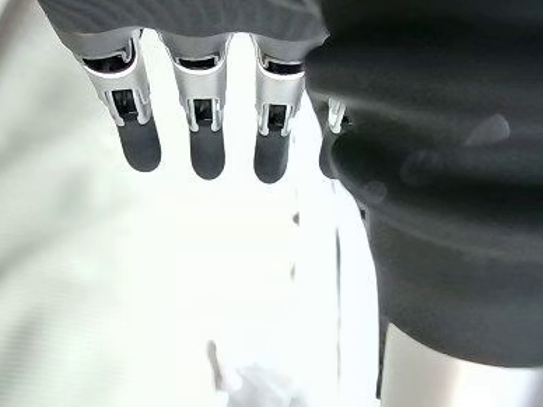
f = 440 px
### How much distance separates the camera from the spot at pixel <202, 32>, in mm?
About 87 millimeters.

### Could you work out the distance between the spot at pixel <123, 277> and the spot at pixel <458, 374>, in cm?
About 32 centimeters.

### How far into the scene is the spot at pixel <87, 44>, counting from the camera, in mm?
About 102 millimeters.

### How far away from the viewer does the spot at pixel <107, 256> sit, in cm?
About 35 centimeters.

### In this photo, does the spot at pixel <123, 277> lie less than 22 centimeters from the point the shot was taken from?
No.

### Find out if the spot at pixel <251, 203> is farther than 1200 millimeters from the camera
No.

